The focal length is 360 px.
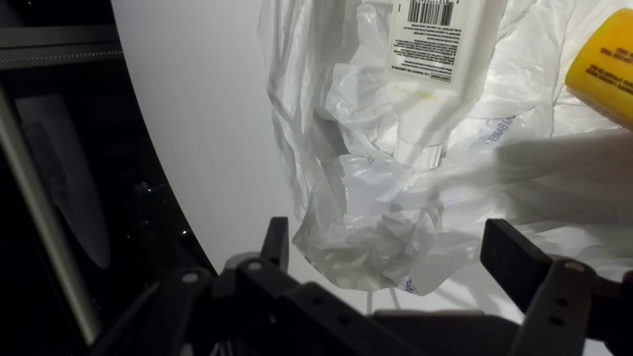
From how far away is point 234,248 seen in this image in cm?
55.3

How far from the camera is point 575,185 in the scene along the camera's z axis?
0.653 ft

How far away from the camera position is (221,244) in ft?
1.908

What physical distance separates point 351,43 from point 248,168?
9.46 inches

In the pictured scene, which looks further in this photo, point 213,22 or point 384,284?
point 213,22

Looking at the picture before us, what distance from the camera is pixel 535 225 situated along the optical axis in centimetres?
21.8

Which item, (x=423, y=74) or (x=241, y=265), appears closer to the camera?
(x=241, y=265)

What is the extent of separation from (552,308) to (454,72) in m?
0.149

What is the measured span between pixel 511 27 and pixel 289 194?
272 millimetres

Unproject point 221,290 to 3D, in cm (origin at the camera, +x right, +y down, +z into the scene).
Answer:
(-2.9, 3.4, 11.0)

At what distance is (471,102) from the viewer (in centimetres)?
21.9

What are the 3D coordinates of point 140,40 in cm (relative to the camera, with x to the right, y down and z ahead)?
(-26.4, -20.8, 54.2)

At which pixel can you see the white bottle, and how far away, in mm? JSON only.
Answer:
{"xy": [430, 74], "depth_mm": 212}

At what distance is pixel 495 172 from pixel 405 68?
0.085 metres

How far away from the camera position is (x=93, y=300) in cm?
68.3

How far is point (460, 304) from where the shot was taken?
300 millimetres

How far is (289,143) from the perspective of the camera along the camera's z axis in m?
0.255

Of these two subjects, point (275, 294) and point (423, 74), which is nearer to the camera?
point (275, 294)
